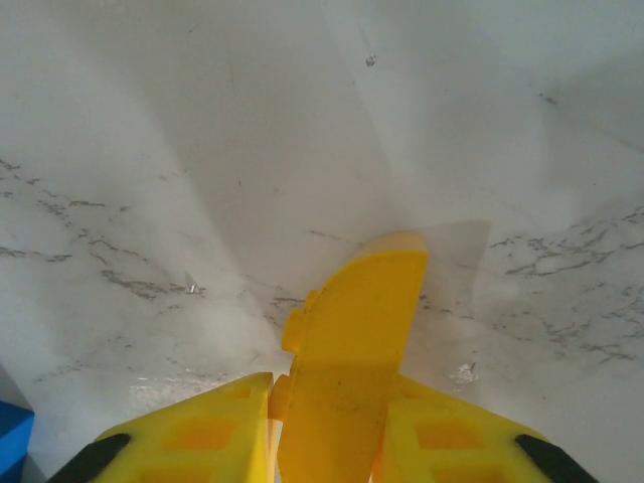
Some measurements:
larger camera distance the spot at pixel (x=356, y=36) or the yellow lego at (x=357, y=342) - The spot at pixel (x=356, y=36)
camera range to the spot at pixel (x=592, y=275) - 0.10 m
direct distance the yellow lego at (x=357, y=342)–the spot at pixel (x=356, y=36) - 0.07 m
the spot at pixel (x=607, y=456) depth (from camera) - 0.11 m
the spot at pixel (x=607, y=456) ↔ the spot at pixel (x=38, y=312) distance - 0.17 m
